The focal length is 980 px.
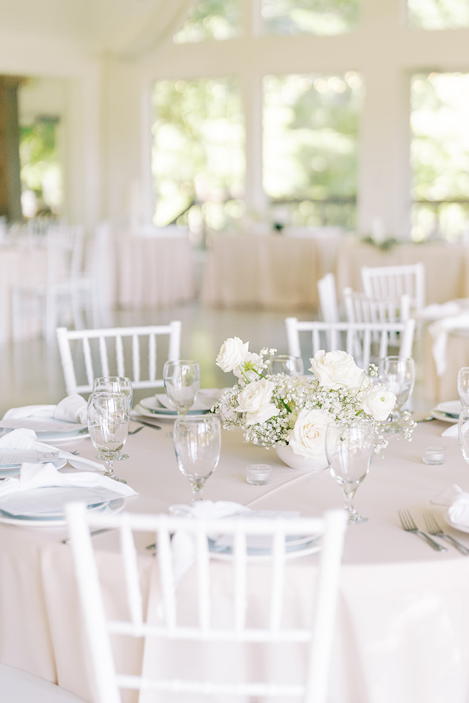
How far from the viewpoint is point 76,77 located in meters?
13.1

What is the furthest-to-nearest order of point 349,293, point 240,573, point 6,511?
point 349,293 > point 6,511 > point 240,573

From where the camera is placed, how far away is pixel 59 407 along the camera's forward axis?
267cm

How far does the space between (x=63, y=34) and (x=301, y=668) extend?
12.0 metres

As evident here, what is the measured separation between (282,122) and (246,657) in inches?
440

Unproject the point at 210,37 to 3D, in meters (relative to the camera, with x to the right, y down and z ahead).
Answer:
(-0.30, -4.01, 12.47)

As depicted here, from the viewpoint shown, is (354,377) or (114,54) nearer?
(354,377)

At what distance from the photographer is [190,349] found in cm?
800

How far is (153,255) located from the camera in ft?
36.2

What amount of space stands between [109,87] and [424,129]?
4.42 meters

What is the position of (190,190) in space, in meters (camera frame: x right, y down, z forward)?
(-0.58, -2.15, 13.04)

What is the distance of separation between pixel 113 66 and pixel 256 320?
206 inches

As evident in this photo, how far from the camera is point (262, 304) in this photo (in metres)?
11.0

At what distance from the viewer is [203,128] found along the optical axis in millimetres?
12812

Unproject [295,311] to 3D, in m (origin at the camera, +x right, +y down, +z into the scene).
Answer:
(0.67, -0.44, 10.65)

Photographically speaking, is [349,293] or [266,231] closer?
[349,293]

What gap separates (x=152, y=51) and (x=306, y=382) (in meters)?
10.7

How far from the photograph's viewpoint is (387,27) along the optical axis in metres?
11.4

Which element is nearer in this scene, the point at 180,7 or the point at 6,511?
the point at 6,511

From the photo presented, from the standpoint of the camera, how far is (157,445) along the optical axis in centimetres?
248

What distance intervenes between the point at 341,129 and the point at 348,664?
1092 centimetres

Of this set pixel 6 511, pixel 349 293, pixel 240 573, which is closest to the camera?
pixel 240 573

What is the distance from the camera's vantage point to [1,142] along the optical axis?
13.7m
